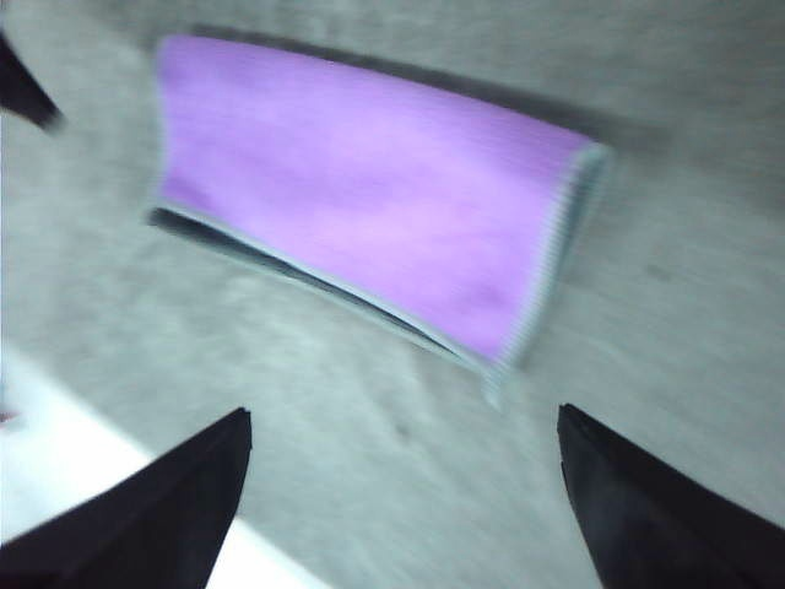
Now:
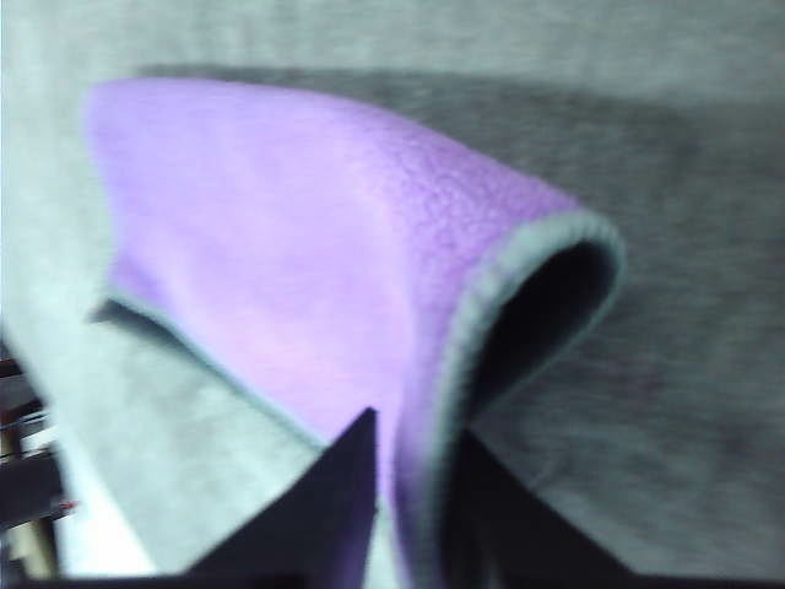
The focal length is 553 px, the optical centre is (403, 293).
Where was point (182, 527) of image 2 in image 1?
[191, 394]
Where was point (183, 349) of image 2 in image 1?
[233, 245]
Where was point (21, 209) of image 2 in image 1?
out of view
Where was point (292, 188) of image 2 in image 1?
[377, 134]
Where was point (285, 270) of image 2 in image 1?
[357, 186]
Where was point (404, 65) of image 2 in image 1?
[461, 72]
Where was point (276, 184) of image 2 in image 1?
[362, 130]
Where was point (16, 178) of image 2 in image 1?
out of view
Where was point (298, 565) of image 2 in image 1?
on the gripper
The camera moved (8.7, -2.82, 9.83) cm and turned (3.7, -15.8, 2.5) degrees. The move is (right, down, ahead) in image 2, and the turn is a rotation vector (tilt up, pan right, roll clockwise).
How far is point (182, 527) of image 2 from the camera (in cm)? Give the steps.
In image 1: (191, 394)
Lens distortion: small
Without the rotation = (191, 394) rotated by (-3.7, 15.8, -2.5) degrees = (356, 430)
Parallax in x = 356 − 182 = 174 px
Pixels from centre = 356 − 403 = -47 px
Depth = (focal length × move right − pixels from centre × move ahead) / parallax = (553 × 8.7 − (-47) × 9.83) / 174 = (4811.1 − (-462.01)) / 174 = 5273.11 / 174 = 30.3 cm
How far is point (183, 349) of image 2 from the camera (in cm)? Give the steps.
In image 1: (233, 245)
Lens distortion: small
Without the rotation = (233, 245) rotated by (-3.7, 15.8, -2.5) degrees = (390, 286)
Parallax in x = 390 − 183 = 207 px
Pixels from centre = 390 − 403 = -13 px
Depth = (focal length × move right − pixels from centre × move ahead) / parallax = (553 × 8.7 − (-13) × 9.83) / 207 = (4811.1 − (-127.79)) / 207 = 4938.89 / 207 = 23.9 cm
